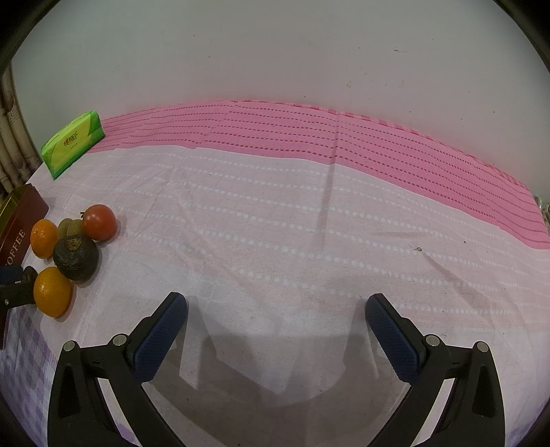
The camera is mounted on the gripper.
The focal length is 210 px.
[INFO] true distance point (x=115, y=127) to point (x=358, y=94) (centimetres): 45
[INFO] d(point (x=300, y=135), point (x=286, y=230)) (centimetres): 14
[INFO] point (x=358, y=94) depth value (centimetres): 24
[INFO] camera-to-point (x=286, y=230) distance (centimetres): 14
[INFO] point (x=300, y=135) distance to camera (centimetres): 22
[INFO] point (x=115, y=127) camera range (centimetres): 30
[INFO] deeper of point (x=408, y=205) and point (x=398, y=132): point (x=398, y=132)
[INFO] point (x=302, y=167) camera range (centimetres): 18
